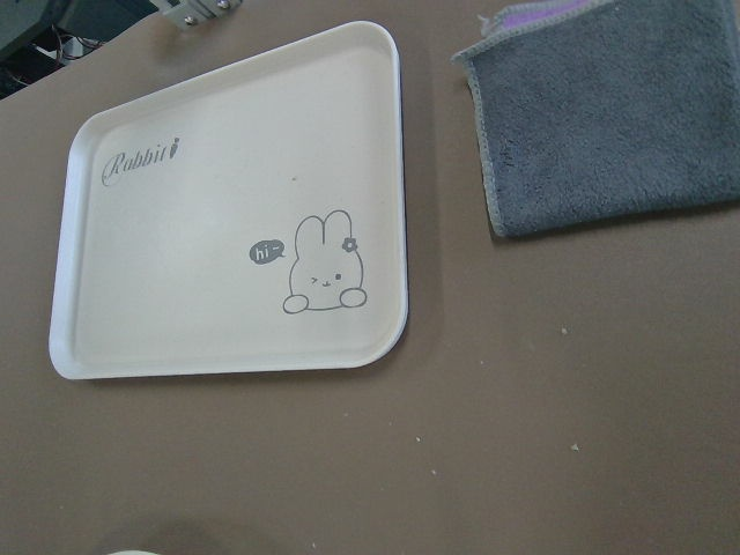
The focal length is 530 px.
Not the pixel distance, the real one: how far is the cream rectangular tray at (x=209, y=335) from the grey folded cloth at (x=600, y=116)? Tell me briefly. My estimate is 27.7cm.
Not the pixel distance, the real one: how far is the spot at (x=535, y=400) from the spot at (x=490, y=330)? Tell me briefly. My estimate is 4.2cm.
Not the pixel distance, the real one: how far is the spot at (x=539, y=290) from the spot at (x=68, y=162)? Tell me briefly. My estimate is 40.9cm.
Not the pixel distance, the real one: how far is the spot at (x=695, y=334) from the spot at (x=427, y=250)? Tell me briefly. My estimate is 13.9cm.
What is the depth value of the grey folded cloth at (x=600, y=116)? Tell me briefly. The grey folded cloth at (x=600, y=116) sits about 27.0cm away.
what is distance of the spot at (x=539, y=290) to the camera
Tell me briefly. It's roughly 27.6cm from the lens.
How much further away from here is the spot at (x=427, y=250) than the spot at (x=535, y=400)? Tell me briefly. About 4.1cm further away.
